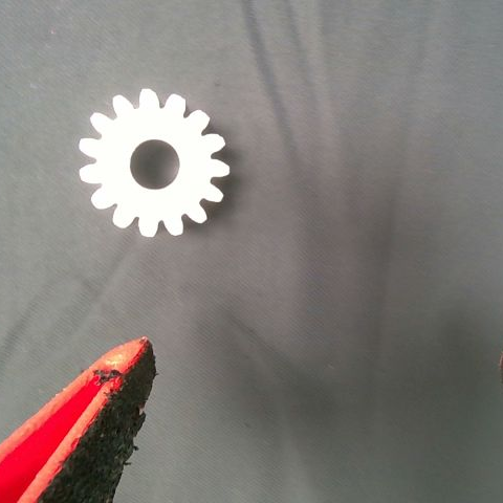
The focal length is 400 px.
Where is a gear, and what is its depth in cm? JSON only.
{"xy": [149, 125], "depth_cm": 12.2}
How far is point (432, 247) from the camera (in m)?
0.159
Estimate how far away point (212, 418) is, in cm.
16.1
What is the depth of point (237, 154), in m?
0.147
